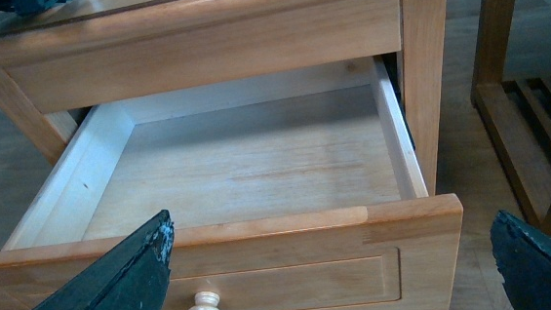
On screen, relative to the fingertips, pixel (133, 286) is lower.
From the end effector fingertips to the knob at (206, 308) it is 212 mm.
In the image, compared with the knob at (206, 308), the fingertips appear higher.
